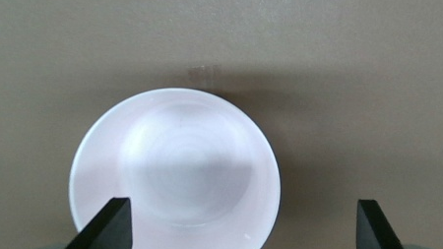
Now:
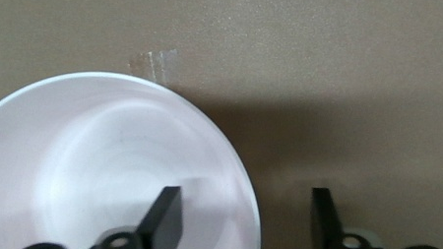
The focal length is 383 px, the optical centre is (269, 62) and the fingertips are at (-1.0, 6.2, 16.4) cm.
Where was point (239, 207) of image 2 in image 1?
[264, 168]
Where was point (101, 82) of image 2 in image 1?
[171, 93]
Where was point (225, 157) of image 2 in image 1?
[254, 137]
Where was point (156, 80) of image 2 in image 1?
[206, 85]
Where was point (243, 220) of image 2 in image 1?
[268, 175]
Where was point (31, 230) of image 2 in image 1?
[116, 181]
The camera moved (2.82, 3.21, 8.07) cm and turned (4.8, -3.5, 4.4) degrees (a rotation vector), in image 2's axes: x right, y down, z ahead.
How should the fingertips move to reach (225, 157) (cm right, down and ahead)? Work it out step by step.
Same point in image 1: (254, 137)
Lens distortion: small
With the camera's turn undone = (254, 137) rotated by (-4.8, 3.5, -4.4) degrees = (284, 171)
Parallax in x = 284 - 225 = 59 px
Pixels from centre = 284 - 269 = 15 px
Depth = (focal length · move right - pixels from centre · move ahead) / parallax = (383 · 2.82 - 15 · 8.07) / 59 = (1080.06 - 121.05) / 59 = 959.01 / 59 = 16.3 cm
Right of the camera = (x - centre x) · depth / focal length = (225 - 269) · 16.3 / 383 = -1.9 cm
Down from the camera = (y - centre y) · depth / focal length = (157 - 62) · 16.3 / 383 = 4.0 cm
Offset = (right, down, depth) - fingertips = (-1.9, 4.0, 16.3) - (-1.0, 6.2, 16.4) = (-0.9, -2.2, -0.1) cm
Between the fingers? no
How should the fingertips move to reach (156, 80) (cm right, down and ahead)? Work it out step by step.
Same point in image 1: (206, 85)
Lens distortion: small
With the camera's turn undone = (206, 85) rotated by (-4.8, 3.5, -4.4) degrees = (233, 121)
Parallax in x = 233 - 156 = 77 px
Pixels from centre = 233 - 269 = -36 px
Depth = (focal length · move right - pixels from centre · move ahead) / parallax = (383 · 2.82 - (-36) · 8.07) / 77 = (1080.06 - (-290.52)) / 77 = 1370.58 / 77 = 17.8 cm
Right of the camera = (x - centre x) · depth / focal length = (156 - 269) · 17.8 / 383 = -5.3 cm
Down from the camera = (y - centre y) · depth / focal length = (80 - 62) · 17.8 / 383 = 0.8 cm
Offset = (right, down, depth) - fingertips = (-5.3, 0.8, 17.8) - (-1.0, 6.2, 16.4) = (-4.3, -5.4, 1.4) cm
Between the fingers? no
